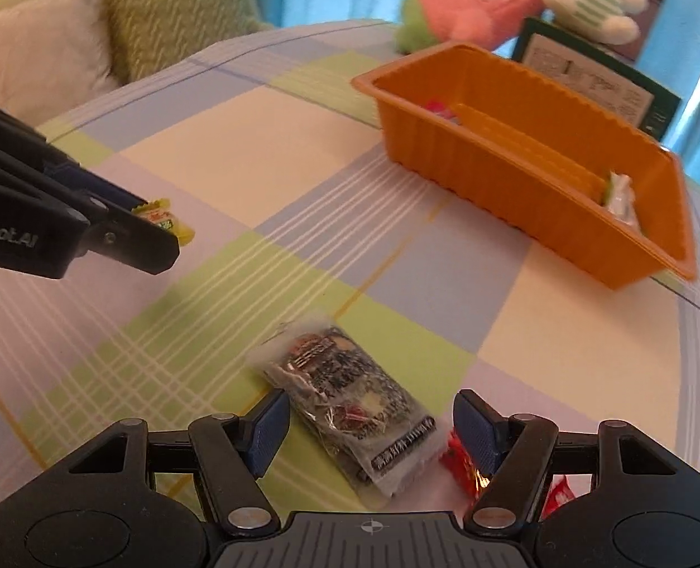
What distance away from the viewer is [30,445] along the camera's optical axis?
0.135 metres

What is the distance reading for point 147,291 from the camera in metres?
0.201

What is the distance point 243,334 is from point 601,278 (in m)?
0.246

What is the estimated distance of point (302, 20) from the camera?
113.9 cm

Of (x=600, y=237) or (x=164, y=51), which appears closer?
(x=600, y=237)

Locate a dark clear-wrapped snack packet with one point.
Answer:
[355, 408]

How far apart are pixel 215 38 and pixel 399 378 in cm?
111.2

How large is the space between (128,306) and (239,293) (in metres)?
0.059

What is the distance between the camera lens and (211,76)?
15.12 inches

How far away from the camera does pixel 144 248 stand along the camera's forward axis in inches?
5.55

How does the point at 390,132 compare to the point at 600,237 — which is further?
the point at 390,132

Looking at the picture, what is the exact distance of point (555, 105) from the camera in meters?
0.355

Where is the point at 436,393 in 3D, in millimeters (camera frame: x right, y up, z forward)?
(40, -52, 190)

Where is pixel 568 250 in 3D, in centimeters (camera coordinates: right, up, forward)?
(15.5, 2.5, 26.8)

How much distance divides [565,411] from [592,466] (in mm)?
134

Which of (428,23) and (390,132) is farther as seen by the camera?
(428,23)

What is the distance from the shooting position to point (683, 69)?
446 millimetres

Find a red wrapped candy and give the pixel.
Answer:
[461,467]

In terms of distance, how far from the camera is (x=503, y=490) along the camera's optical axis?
0.062 meters
